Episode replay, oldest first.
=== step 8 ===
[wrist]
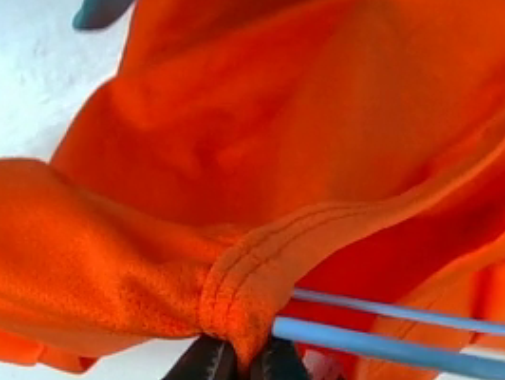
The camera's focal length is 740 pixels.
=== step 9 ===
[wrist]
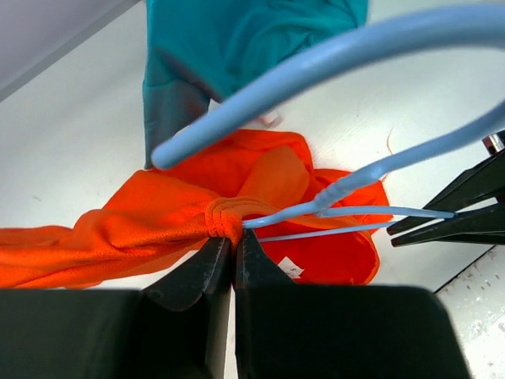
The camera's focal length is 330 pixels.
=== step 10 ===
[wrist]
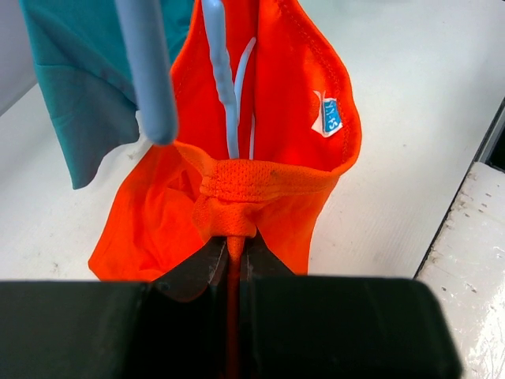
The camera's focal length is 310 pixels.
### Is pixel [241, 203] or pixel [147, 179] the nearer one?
pixel [241, 203]

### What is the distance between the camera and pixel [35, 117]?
53.6cm

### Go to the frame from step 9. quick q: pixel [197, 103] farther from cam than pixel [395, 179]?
no

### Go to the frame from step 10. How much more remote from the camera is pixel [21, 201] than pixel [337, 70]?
30.9cm

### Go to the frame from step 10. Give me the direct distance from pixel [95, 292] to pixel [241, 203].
8.0cm

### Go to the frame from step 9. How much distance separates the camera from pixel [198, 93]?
43.0cm

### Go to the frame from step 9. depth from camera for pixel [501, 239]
19.9cm

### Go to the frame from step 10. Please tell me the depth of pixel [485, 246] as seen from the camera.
40.5cm

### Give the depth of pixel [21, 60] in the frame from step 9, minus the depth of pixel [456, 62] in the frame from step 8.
16.7cm

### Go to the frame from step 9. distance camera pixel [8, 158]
56.9cm

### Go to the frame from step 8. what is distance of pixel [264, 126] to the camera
42.4cm

